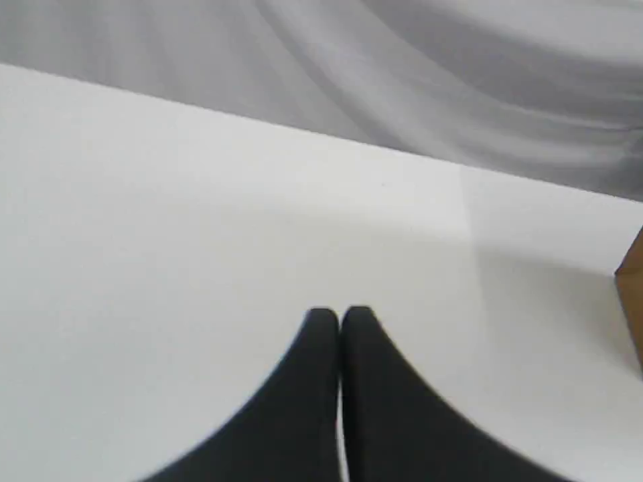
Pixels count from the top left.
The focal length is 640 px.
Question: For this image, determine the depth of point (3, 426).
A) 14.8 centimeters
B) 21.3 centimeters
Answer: B)

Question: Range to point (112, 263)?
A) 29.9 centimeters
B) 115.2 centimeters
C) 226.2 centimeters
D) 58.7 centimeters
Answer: A)

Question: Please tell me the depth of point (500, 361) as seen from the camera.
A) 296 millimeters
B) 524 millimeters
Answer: A)

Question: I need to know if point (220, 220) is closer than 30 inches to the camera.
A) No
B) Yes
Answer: B)

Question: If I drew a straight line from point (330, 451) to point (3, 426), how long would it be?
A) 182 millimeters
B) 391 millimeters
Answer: A)

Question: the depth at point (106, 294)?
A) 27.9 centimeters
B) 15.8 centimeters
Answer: A)

